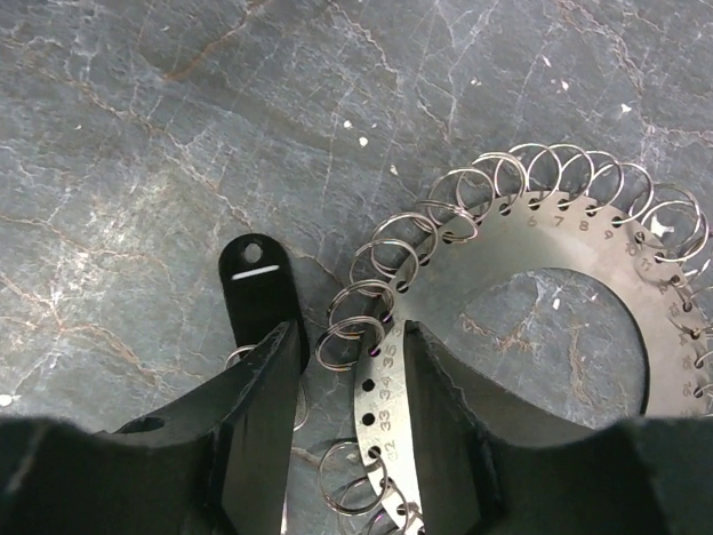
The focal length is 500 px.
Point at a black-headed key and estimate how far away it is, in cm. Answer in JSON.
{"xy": [257, 286], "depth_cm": 15.4}
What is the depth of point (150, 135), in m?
0.147
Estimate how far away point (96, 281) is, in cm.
14.5
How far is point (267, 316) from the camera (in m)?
0.154
